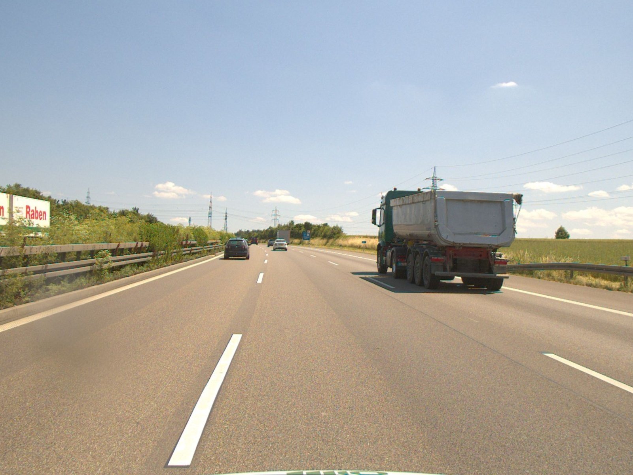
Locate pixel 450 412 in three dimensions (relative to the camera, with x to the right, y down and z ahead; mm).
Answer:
(1208, 1498, 5790)

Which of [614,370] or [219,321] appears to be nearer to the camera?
[614,370]

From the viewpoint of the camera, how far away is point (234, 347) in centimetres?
892

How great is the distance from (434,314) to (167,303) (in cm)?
608

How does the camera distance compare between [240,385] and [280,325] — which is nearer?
[240,385]

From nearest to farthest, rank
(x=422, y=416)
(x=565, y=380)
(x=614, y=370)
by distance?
1. (x=422, y=416)
2. (x=565, y=380)
3. (x=614, y=370)

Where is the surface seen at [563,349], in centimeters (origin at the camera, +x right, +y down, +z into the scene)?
(346, 150, 905)

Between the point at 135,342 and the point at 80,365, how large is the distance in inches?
69.2

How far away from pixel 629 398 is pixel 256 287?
45.5 ft

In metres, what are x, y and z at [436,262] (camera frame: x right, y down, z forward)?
(3.68, 0.73, 19.72)

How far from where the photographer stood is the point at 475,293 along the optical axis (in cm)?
1854

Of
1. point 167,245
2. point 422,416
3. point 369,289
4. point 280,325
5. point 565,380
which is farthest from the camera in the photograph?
point 167,245

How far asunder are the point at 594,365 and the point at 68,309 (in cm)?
1004

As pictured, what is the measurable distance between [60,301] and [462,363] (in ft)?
32.3

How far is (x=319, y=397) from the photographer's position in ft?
20.1

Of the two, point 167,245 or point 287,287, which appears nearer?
point 287,287

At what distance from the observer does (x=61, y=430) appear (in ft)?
16.4

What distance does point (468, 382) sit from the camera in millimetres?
6933

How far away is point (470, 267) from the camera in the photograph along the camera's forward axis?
19.9 metres

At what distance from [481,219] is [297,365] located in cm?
1262

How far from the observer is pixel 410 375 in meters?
7.14

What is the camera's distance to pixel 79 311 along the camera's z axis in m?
12.8

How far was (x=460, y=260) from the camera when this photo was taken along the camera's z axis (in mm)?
21817
